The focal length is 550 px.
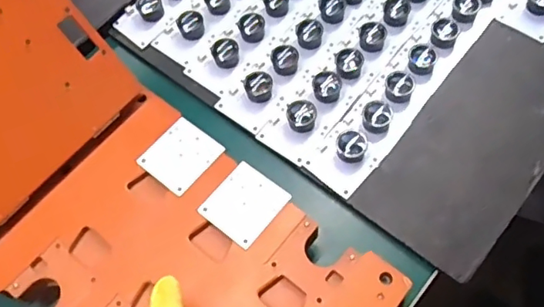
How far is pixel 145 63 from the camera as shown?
46.6 cm

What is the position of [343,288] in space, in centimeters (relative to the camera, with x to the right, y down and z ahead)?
(4.4, 8.3, 33.9)

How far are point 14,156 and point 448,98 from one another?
31.8 cm

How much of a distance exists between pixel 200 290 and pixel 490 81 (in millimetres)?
276

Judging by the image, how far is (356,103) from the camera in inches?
17.00

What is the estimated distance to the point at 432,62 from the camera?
1.430 ft

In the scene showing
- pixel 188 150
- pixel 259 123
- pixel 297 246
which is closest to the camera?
pixel 297 246

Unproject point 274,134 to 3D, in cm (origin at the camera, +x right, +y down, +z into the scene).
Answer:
(0.2, -1.5, 42.3)

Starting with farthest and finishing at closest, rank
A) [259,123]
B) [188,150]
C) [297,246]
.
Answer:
[259,123]
[188,150]
[297,246]

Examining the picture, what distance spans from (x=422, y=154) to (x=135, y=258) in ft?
0.721

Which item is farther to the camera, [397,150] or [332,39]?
[332,39]

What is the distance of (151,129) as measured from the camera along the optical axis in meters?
0.398

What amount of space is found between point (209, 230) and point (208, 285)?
0.120 ft

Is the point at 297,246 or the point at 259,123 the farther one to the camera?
the point at 259,123

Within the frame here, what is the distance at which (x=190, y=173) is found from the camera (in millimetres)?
381

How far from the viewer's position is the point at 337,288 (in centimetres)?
33.9

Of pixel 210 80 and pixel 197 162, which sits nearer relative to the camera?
pixel 197 162

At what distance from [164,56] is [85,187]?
14.1cm

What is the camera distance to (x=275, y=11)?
477 mm

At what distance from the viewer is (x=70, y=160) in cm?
38.8

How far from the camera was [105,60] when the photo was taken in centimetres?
38.5

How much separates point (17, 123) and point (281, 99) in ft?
0.631

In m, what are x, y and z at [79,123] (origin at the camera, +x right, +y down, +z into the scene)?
(-0.133, -0.021, 0.380)
